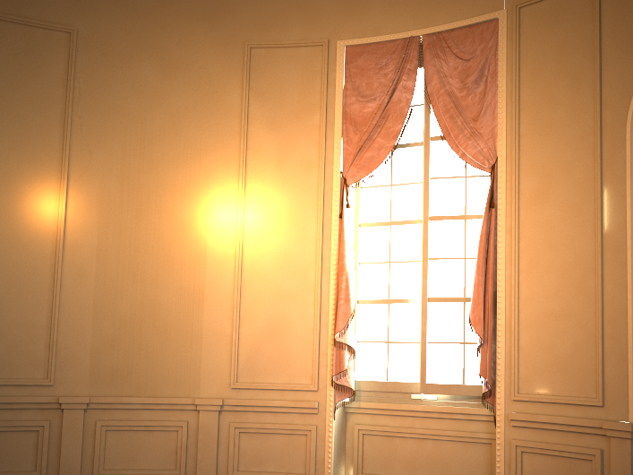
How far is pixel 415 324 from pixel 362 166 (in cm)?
131

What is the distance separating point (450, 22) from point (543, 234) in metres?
1.85

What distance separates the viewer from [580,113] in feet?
16.9

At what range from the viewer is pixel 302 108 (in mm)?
6499

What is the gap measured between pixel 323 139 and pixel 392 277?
1230 millimetres

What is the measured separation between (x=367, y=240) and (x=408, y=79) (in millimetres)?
1306

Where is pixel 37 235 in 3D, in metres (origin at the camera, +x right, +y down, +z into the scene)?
(-2.13, -0.01, 6.26)

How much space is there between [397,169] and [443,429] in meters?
2.07

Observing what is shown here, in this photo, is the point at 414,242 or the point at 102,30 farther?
the point at 102,30

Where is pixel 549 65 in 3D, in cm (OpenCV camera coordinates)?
(160, -118, 541)

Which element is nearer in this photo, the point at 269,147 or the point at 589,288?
the point at 589,288

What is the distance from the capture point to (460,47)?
598 cm

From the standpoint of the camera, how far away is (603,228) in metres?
4.91

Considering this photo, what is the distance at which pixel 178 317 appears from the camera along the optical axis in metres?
6.36

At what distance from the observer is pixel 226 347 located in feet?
20.7

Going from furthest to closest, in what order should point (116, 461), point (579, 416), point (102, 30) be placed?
point (102, 30) > point (116, 461) > point (579, 416)

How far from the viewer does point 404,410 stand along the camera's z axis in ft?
19.7

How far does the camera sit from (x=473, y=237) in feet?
19.3

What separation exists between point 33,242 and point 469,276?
333 cm

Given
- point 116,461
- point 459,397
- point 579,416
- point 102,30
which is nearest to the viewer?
point 579,416

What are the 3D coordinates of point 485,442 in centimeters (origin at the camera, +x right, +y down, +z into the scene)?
(122, 148, 563)

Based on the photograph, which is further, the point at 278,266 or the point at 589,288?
the point at 278,266

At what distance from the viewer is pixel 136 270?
6.39 metres
